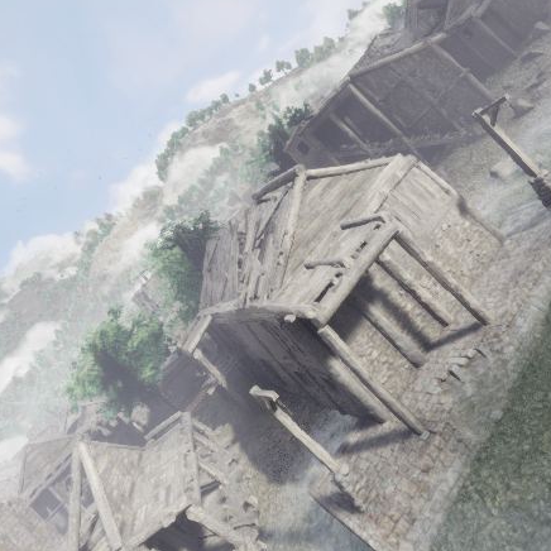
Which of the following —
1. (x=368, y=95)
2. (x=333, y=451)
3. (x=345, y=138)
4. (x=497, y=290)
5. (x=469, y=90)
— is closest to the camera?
(x=497, y=290)

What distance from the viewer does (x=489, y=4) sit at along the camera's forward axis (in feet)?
110

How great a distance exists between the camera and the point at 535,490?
10.9m

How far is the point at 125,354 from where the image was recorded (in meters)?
32.9

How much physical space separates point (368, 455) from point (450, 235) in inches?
380

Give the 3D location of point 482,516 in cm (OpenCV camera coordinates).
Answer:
(541, 637, 1137)

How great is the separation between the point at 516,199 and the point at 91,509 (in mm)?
27080

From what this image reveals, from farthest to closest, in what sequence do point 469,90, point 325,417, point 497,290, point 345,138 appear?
point 345,138
point 469,90
point 325,417
point 497,290

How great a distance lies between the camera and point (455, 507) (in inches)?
477

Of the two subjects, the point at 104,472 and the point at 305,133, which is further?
the point at 305,133

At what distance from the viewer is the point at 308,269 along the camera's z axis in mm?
15224

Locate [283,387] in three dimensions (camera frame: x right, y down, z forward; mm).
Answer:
(355, 6142, 22499)

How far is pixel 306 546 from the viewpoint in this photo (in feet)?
49.5

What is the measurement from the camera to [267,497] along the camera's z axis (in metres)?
18.5

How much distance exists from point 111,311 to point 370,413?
25130 mm

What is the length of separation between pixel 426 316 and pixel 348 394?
4496 millimetres

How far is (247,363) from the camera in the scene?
2589 cm

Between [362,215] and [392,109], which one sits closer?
[362,215]

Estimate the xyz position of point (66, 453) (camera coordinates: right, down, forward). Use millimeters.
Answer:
(-20414, 17237, 37788)

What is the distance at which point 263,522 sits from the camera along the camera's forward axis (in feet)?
57.3

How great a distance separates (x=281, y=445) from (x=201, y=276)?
1825cm

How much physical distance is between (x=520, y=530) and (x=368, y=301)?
7.74m

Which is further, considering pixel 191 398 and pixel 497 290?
pixel 191 398
